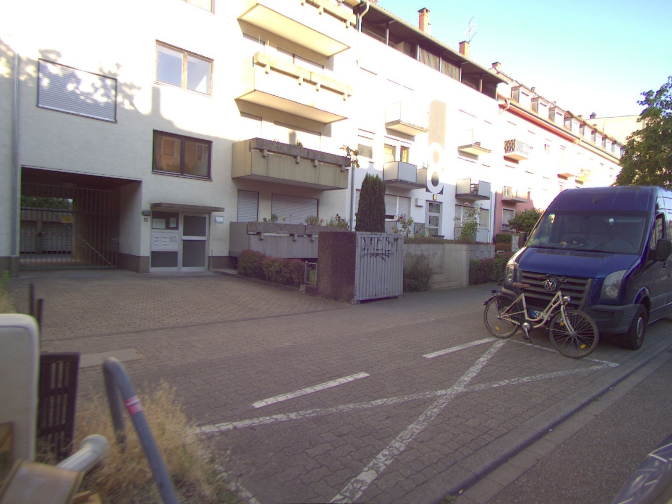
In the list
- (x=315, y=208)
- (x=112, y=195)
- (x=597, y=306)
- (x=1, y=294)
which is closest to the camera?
(x=597, y=306)

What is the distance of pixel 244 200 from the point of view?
51.0 ft

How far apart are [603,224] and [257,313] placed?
6685 mm

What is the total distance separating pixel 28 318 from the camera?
636 cm

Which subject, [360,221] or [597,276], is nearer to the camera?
[597,276]

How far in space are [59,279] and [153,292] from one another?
10.7 feet

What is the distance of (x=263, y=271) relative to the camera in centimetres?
1216

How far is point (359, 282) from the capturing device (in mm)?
9334

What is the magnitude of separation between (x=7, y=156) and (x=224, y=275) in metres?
6.42

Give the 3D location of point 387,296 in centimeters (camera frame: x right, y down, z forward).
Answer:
(126, 105, 1023)

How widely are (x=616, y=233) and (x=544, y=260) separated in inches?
87.4

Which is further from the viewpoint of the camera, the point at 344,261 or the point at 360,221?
the point at 360,221

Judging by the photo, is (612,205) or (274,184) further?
(274,184)

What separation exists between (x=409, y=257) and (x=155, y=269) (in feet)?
27.1

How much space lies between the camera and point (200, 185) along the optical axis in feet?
46.8

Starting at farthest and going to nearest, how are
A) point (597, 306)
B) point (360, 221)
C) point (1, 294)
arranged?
point (360, 221) → point (1, 294) → point (597, 306)

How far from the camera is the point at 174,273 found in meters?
13.1

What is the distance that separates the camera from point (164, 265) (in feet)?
44.6

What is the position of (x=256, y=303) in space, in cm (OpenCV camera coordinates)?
(-167, 104, 867)

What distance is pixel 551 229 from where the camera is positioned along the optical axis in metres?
8.31

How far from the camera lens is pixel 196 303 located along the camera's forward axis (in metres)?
8.19

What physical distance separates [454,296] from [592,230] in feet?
11.6

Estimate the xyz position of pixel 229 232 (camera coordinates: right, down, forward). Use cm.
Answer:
(-389, -68, 1505)
